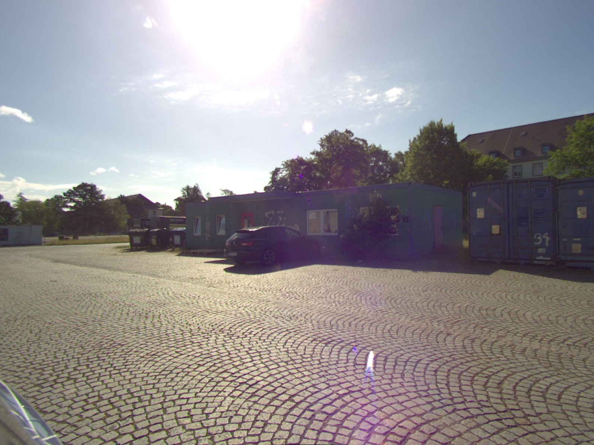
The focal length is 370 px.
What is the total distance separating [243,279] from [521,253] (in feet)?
28.3

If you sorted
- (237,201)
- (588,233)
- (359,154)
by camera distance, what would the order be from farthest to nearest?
(359,154)
(237,201)
(588,233)

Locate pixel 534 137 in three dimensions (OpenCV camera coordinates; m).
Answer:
(42.14, -14.65, 64.00)

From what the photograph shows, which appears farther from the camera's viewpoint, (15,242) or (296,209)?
(15,242)

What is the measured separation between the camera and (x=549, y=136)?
203 feet

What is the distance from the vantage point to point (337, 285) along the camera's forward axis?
9.61 meters

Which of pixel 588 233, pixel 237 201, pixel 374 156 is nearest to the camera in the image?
pixel 588 233

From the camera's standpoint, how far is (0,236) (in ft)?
154

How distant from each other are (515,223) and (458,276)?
3.03m

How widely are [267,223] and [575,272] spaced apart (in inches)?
525

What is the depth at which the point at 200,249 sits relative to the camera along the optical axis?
918 inches

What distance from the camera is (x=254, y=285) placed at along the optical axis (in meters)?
10.4

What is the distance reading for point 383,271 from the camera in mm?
11753

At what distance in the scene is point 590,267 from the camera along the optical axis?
10.00 m

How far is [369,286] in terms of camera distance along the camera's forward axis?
9.22 meters

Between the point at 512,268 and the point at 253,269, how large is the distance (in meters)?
8.75

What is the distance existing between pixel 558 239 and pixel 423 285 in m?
5.07

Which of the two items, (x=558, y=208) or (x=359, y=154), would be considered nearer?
(x=558, y=208)

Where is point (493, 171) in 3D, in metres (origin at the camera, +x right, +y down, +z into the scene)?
(26.12, -6.53, 48.09)

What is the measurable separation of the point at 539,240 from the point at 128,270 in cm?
1504

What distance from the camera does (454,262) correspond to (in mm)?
13487

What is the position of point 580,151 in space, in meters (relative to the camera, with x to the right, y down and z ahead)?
(19.95, -4.86, 25.18)

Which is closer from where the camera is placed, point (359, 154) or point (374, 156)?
point (359, 154)
